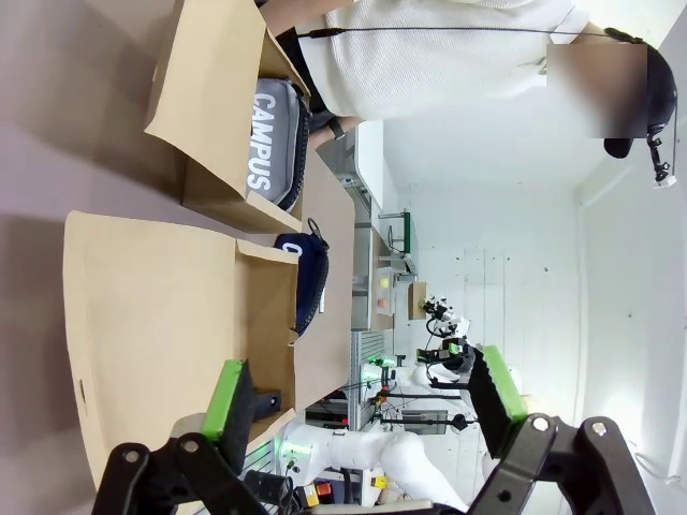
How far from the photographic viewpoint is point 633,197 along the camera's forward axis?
7.996ft

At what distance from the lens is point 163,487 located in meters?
0.08

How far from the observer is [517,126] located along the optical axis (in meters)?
2.53

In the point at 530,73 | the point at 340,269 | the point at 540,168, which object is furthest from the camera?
the point at 540,168

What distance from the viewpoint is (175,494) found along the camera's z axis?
0.09 meters

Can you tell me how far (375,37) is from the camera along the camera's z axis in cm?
68.1

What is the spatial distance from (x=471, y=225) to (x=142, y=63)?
348.4 cm

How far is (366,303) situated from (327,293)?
134.3cm

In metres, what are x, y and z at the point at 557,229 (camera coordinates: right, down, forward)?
(2.037, -0.325, 3.311)

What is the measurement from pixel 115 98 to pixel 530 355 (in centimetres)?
359.3

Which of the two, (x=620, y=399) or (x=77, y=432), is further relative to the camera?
(x=620, y=399)

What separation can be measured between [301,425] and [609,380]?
2.77 m

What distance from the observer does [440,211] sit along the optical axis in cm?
360.2

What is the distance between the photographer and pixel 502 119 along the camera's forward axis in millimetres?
2497

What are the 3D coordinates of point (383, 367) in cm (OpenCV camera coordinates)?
(23.6, 60.8, 221.1)

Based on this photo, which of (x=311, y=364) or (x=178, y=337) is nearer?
(x=178, y=337)

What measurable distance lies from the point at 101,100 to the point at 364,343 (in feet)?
6.59

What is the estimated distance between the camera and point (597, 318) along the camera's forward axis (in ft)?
9.47

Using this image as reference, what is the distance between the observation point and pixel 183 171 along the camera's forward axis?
0.43 meters

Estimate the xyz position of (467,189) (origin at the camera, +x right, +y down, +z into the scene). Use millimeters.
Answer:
(1194, -710, 3572)

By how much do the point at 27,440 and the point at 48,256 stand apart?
6.01 inches

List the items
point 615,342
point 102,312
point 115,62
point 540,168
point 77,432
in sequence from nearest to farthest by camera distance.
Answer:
1. point 102,312
2. point 77,432
3. point 115,62
4. point 615,342
5. point 540,168
